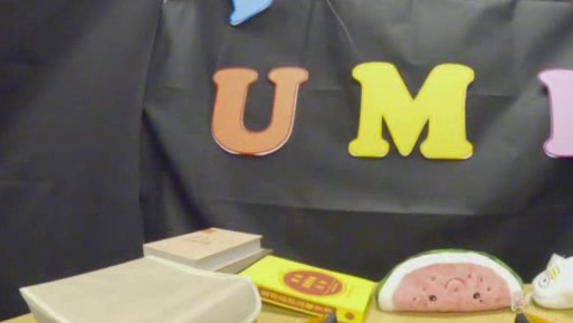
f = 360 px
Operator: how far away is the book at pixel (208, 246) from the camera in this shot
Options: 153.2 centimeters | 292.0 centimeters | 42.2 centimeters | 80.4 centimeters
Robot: 80.4 centimeters
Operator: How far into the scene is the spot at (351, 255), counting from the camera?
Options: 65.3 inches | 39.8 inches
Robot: 39.8 inches
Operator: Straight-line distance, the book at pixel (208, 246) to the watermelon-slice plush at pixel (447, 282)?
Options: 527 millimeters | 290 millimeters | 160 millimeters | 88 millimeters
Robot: 527 millimeters
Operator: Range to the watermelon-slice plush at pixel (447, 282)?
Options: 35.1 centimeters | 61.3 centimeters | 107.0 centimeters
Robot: 61.3 centimeters
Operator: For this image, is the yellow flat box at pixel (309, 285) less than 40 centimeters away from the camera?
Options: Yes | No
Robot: No
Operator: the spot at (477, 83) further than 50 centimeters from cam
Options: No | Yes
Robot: Yes
